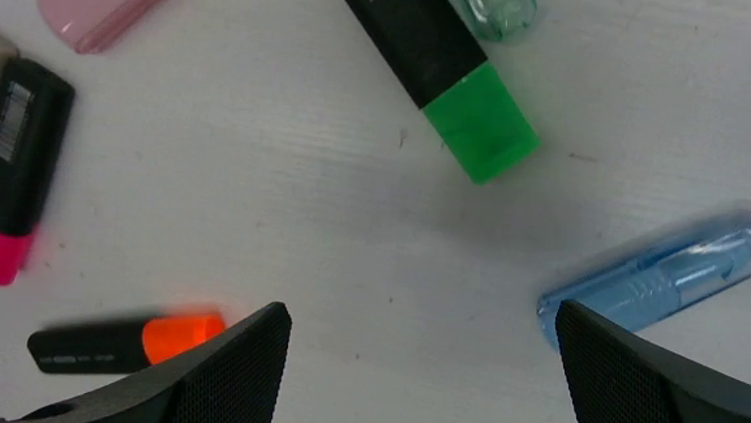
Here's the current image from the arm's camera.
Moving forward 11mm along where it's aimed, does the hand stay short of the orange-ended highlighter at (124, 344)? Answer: yes
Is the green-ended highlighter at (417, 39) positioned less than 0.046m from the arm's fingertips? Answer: no
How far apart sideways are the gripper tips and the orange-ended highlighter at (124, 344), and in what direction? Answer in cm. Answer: Estimate: 13.5cm to the left.
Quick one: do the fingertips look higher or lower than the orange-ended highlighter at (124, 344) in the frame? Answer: In the frame, the fingertips appear higher than the orange-ended highlighter at (124, 344).
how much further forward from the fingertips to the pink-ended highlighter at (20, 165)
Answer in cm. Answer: 7.0cm from the fingertips.
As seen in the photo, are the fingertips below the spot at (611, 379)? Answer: No.
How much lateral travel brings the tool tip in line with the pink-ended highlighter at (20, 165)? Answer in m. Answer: 0.162m to the left, approximately.
